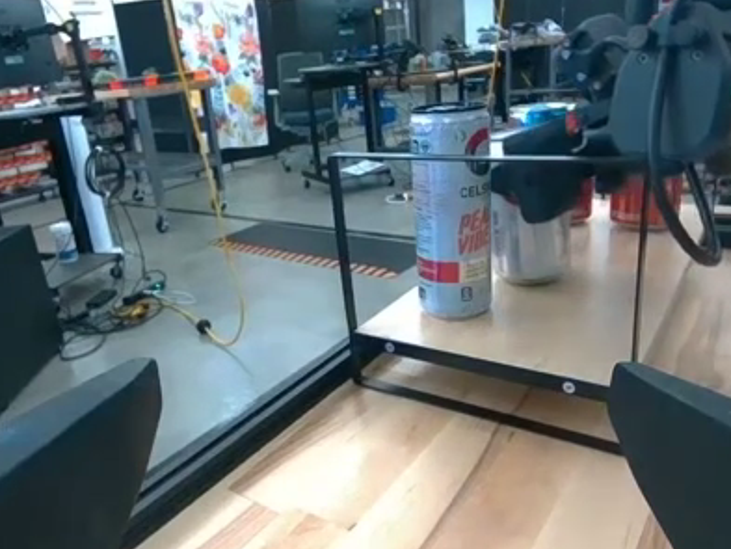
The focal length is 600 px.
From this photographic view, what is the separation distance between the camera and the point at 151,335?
2511 millimetres

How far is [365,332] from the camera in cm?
45.3

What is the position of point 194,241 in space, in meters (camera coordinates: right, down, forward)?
(-1.092, -0.212, 3.777)

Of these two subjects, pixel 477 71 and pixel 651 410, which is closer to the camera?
pixel 651 410

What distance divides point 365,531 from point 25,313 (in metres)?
2.272

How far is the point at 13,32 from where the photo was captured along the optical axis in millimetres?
2061

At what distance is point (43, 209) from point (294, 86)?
2.159 metres

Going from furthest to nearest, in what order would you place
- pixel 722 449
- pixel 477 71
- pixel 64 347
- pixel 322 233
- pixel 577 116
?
pixel 477 71 → pixel 322 233 → pixel 64 347 → pixel 577 116 → pixel 722 449

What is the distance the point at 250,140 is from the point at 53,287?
343.5 centimetres

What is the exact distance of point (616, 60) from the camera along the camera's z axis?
39.7 centimetres

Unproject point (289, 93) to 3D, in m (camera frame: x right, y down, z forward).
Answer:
(-0.636, -1.485, 4.950)

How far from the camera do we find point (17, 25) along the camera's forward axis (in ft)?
6.839

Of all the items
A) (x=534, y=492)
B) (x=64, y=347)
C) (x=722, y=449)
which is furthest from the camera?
(x=64, y=347)

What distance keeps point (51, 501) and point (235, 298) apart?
282.5 centimetres

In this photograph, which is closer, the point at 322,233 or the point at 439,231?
the point at 439,231

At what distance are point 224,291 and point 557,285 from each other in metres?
2.565

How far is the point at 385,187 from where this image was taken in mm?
4349

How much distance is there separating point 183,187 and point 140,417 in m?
5.487

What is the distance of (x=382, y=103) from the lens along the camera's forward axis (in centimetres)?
496.6

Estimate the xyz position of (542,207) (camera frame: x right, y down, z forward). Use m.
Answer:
(0.114, -0.043, 0.398)

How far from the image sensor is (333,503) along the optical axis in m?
0.345

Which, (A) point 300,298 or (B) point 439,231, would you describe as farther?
(A) point 300,298

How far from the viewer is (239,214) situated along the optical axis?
4.328m
